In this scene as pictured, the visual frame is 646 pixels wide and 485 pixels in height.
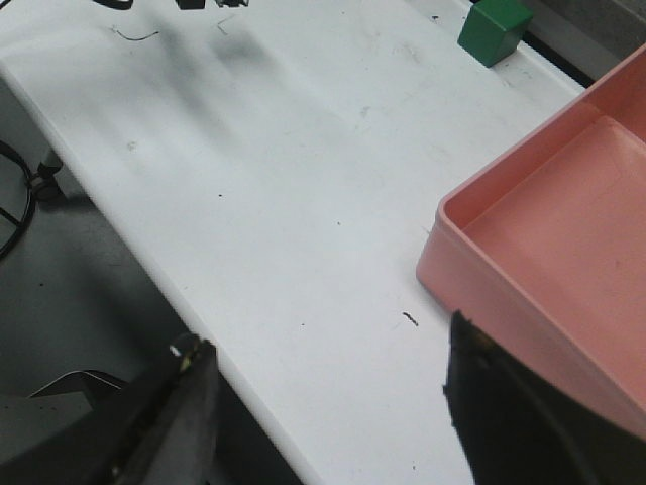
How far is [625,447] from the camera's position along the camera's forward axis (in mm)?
67

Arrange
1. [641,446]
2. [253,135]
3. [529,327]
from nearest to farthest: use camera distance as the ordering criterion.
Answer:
[641,446] < [529,327] < [253,135]

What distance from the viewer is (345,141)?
1.579ft

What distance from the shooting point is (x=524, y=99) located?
0.53 m

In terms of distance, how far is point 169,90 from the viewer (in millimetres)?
487

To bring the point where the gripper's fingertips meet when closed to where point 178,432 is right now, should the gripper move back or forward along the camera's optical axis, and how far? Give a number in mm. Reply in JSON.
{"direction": "back", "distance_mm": 26}

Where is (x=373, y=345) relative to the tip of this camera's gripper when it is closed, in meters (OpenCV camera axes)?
(0.039, 0.057, 0.272)

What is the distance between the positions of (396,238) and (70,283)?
3.302ft

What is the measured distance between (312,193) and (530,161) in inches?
7.52

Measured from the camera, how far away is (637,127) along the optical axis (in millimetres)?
505

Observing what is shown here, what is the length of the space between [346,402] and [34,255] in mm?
1109

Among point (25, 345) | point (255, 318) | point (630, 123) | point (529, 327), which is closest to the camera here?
point (529, 327)

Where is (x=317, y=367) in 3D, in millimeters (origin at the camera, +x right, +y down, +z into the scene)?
(-2, 103, 375)

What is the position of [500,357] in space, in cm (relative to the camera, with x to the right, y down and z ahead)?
(3.4, 2.4, 9.5)

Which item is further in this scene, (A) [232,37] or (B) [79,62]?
(A) [232,37]

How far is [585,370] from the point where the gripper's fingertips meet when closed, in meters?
0.25

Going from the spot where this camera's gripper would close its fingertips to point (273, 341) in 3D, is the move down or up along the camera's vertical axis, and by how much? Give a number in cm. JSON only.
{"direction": "down", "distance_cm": 5.2}

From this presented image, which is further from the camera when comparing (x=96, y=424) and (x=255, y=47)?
(x=255, y=47)

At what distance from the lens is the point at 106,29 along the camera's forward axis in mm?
516

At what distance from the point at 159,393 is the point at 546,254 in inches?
16.40

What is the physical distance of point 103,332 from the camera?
1138 millimetres

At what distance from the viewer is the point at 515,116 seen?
20.37 inches

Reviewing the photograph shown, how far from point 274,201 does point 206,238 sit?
68 millimetres

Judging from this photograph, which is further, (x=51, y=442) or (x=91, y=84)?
(x=91, y=84)

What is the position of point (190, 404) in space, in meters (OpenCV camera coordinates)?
(-0.025, 0.034, 0.097)

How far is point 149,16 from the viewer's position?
0.53 m

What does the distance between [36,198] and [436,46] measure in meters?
1.12
